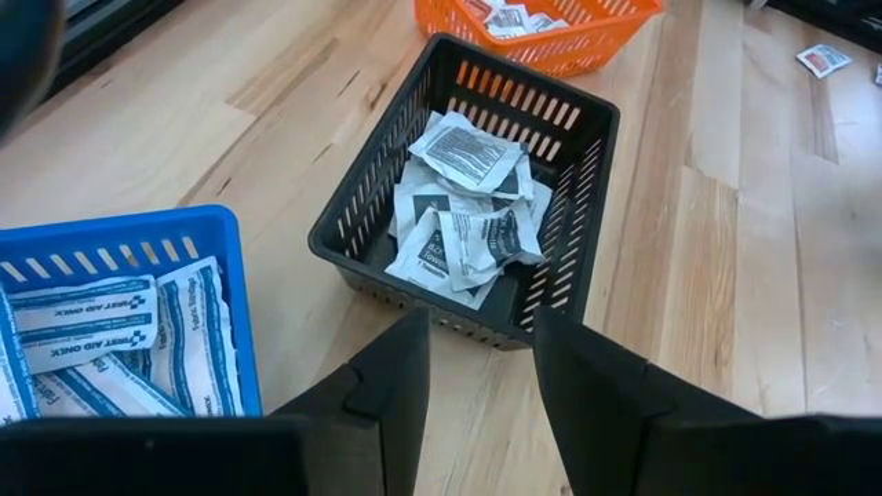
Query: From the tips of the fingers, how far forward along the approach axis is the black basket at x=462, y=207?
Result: Estimated 15 centimeters.
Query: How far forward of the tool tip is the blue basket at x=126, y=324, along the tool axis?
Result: I'd say 5 centimeters.
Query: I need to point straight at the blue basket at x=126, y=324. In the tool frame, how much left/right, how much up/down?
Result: To line the gripper up with the blue basket at x=126, y=324 in its own frame, it should move 13 centimeters to the left and 3 centimeters down.
